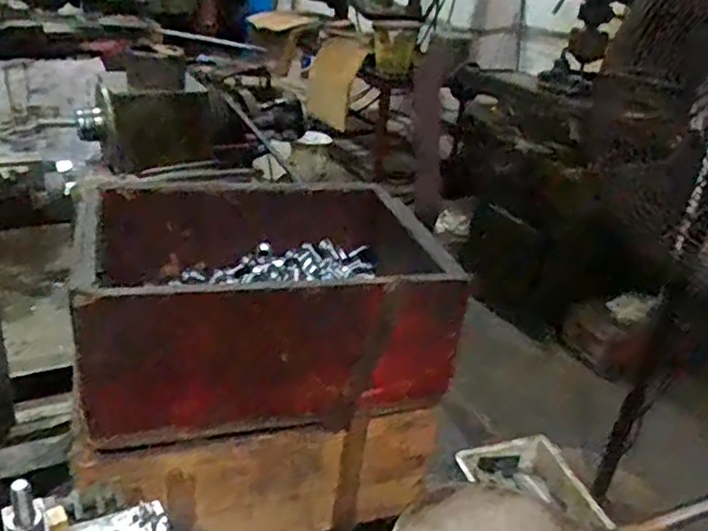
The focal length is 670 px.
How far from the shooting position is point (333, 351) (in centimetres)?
62.3

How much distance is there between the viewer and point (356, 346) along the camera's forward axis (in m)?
0.631

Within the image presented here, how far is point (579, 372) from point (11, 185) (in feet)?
6.756

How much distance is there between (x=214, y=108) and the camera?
4.379ft

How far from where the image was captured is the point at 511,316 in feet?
8.417

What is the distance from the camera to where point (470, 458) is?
31.66 inches

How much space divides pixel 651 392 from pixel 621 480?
54.9 centimetres

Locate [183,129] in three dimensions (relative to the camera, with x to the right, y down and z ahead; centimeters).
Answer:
(-35.4, -28.1, 138.5)

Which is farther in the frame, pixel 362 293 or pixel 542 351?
pixel 542 351

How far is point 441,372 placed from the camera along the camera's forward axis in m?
0.641

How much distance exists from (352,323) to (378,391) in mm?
77

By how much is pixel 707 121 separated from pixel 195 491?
1.010 m

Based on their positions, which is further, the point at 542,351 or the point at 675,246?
the point at 542,351

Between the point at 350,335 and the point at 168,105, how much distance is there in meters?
0.920

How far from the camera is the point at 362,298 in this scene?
0.609 meters

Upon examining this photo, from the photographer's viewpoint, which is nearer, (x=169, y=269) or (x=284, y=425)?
(x=284, y=425)

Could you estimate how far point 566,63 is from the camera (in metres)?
2.137

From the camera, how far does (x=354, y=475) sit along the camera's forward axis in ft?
2.261

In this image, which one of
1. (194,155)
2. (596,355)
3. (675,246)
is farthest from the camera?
(596,355)

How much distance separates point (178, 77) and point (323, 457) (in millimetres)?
929

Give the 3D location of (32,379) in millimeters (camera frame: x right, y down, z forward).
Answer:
(-439, 157, 913)

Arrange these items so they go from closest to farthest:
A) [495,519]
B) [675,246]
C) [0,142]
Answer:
[495,519] < [0,142] < [675,246]

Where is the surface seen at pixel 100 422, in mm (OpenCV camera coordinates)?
(-219, 135, 575)
